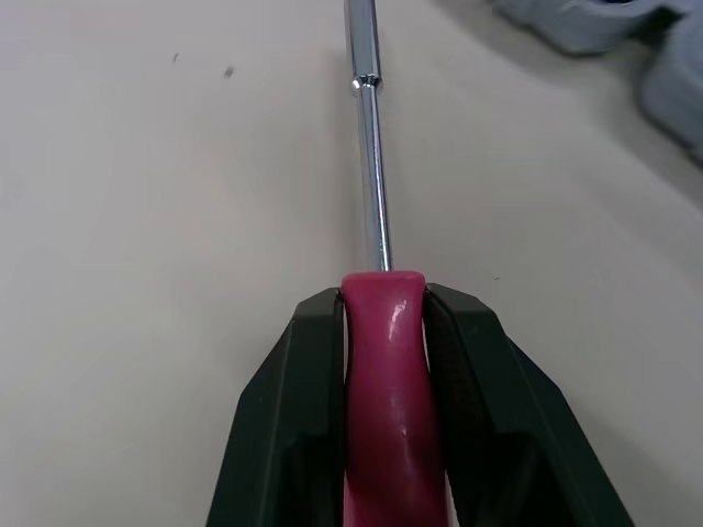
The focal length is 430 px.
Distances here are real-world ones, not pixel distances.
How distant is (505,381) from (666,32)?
0.134 metres

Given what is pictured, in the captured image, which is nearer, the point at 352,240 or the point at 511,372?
the point at 511,372

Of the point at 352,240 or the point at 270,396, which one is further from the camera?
the point at 352,240

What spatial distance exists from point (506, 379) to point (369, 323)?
0.097 feet

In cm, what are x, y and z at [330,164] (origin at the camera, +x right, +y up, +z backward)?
(-0.6, 3.1, -13.6)

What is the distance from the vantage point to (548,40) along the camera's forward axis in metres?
0.137

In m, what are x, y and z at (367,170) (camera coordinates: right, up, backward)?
(0.005, 0.024, -0.113)

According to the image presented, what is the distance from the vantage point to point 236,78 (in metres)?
0.151

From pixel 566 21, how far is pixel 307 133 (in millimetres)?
85

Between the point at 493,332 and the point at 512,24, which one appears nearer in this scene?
the point at 493,332

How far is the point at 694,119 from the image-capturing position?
0.117 meters

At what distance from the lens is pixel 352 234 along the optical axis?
128 millimetres

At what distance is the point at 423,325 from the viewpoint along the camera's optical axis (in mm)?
89

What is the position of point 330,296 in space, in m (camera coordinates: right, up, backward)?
(-0.004, -0.007, -0.089)

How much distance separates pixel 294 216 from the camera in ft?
0.434

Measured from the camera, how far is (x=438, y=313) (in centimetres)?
8.1

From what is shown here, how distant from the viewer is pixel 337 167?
0.444ft

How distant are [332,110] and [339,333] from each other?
89 millimetres

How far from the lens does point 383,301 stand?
0.086 meters

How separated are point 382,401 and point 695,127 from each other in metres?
0.118

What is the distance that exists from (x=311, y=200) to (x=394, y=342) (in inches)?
2.56
